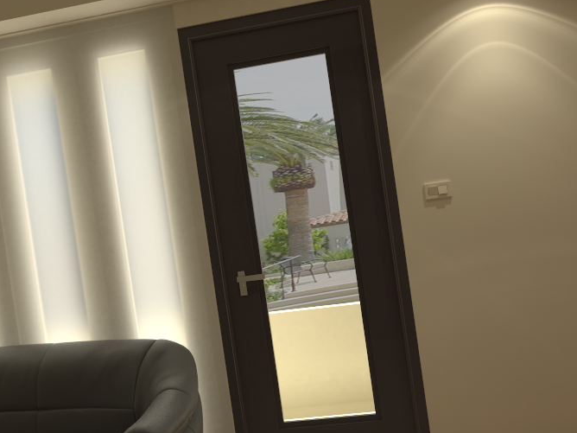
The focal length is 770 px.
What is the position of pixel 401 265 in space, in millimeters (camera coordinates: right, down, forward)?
(571, 251, 3951)

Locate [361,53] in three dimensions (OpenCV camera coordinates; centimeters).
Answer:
(37, -83, 397)

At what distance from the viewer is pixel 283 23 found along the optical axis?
399 centimetres

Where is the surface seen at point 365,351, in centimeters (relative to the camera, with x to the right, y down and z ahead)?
(40, 71, 404)

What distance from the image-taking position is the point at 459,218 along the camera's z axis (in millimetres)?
3912

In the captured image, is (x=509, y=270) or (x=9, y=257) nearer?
(x=509, y=270)

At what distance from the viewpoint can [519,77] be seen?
12.7 feet

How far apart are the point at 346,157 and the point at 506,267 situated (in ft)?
3.16

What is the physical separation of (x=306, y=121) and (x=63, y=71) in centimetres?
135

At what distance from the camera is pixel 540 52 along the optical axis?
12.6ft

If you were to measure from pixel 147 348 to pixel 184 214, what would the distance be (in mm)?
732

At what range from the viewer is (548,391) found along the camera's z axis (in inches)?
153

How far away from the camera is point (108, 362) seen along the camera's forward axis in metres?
3.76

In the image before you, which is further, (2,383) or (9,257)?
(9,257)

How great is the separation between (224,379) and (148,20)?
195 centimetres

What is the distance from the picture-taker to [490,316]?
154 inches

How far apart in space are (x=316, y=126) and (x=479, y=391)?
1584 millimetres

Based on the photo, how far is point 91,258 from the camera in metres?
4.12

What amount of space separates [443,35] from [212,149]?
1.30 metres

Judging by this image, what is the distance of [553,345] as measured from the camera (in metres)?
3.88
